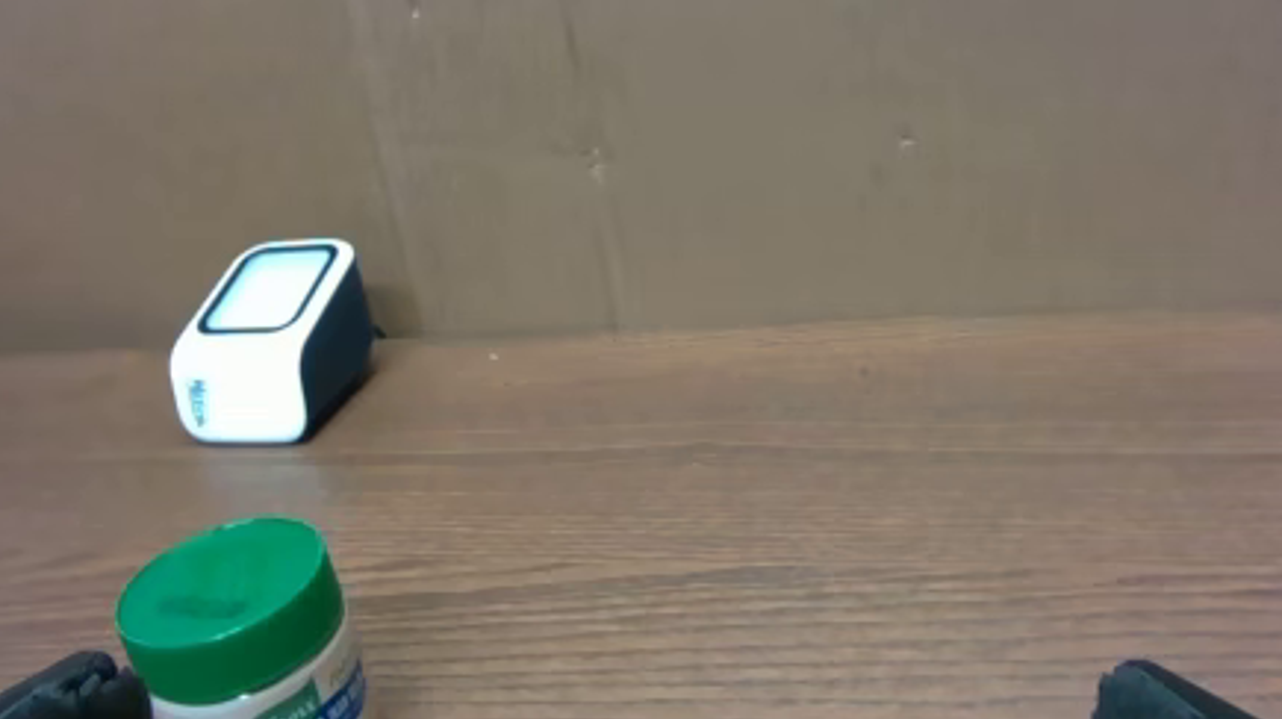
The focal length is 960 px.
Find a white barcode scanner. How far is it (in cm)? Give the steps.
Pixel: (269, 363)
Endpoints: (178, 341), (369, 341)
Apparent span = 369 − 178 = 191 px
True span ≈ 11.5 cm
Depth = focal length × true span / apparent span = 960 × 11.5 / 191 = 57.8 cm
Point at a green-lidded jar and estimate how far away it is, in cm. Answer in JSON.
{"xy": [228, 611], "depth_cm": 29.0}
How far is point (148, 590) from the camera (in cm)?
30.4
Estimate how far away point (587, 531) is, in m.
0.450
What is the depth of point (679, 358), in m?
0.614
